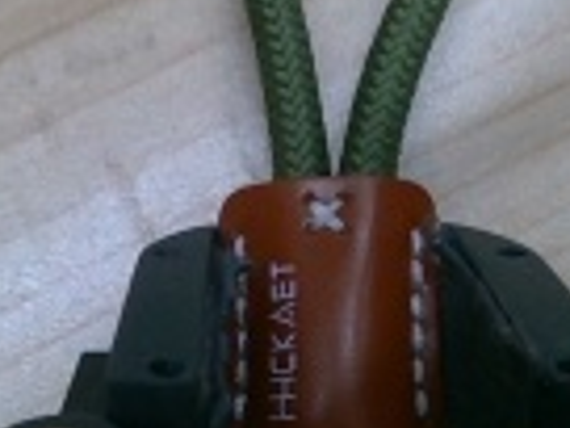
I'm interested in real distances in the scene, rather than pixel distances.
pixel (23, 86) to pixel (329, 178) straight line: 5 centimetres
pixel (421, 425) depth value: 9 centimetres
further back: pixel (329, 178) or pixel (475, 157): pixel (475, 157)
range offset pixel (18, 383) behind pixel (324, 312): 3 centimetres
